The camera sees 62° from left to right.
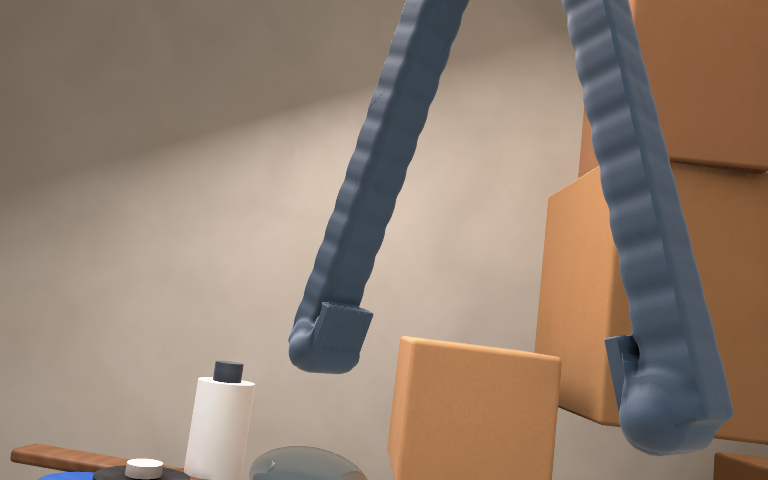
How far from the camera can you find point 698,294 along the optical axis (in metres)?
0.26

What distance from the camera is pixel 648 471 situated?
6.781 ft

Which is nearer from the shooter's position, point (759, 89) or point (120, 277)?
point (759, 89)

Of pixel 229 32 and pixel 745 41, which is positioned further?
pixel 229 32

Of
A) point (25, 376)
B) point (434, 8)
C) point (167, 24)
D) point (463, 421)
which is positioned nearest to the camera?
point (434, 8)

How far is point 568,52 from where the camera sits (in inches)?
88.93

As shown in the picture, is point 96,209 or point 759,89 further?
point 96,209

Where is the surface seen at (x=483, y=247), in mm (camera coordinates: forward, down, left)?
(2170, 25, -335)

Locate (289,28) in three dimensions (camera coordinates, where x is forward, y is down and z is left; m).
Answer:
(2.284, -0.750, 0.335)

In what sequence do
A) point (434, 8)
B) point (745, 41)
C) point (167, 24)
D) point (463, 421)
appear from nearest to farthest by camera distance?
point (434, 8), point (463, 421), point (745, 41), point (167, 24)

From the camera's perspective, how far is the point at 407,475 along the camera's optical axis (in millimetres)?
1222

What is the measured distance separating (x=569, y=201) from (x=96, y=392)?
5.303ft

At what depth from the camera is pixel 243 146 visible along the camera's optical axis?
2.23 meters

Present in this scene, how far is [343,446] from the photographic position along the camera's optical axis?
6.855 feet

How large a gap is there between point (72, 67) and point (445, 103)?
4.333 ft

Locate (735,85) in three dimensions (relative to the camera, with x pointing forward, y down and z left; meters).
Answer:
(1.320, -0.317, -0.720)

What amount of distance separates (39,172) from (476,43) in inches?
62.35

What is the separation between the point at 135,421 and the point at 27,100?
46.39 inches

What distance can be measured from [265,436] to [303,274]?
0.54 metres

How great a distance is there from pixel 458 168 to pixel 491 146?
0.453ft

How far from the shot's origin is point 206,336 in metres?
2.14

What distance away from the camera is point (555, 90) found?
2.24m

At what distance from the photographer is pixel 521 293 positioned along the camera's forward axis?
2148 mm
